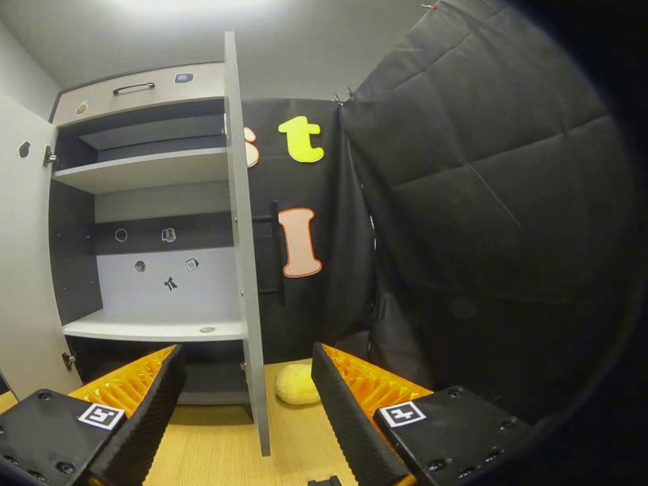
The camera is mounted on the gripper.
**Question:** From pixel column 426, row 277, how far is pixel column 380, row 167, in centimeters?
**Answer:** 47.7

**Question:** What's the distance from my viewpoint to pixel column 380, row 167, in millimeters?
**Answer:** 957

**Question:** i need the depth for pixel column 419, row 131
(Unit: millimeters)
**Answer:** 721

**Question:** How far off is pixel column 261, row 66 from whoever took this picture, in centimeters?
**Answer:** 114.3

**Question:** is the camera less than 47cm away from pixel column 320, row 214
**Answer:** Nope

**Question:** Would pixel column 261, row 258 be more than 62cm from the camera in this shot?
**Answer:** Yep

